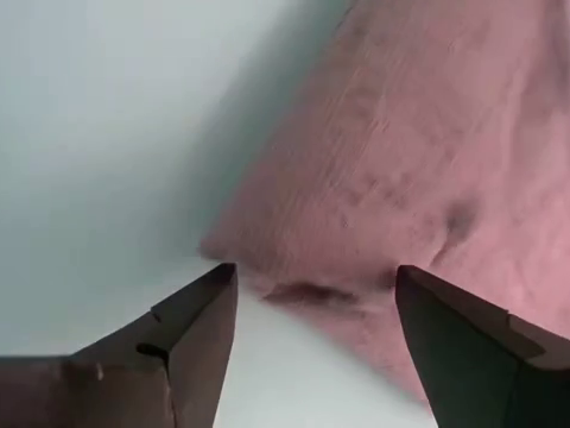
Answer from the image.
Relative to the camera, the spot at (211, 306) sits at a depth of 3.1 inches.
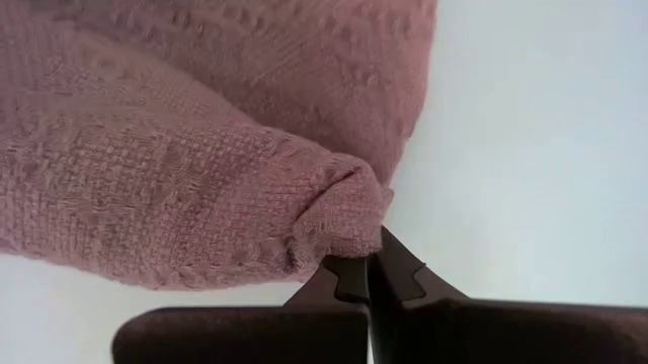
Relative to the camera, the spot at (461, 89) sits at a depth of 6.3 inches.
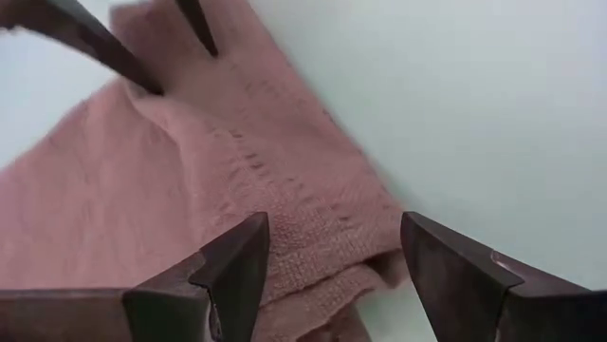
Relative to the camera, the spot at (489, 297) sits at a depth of 2.4 inches.
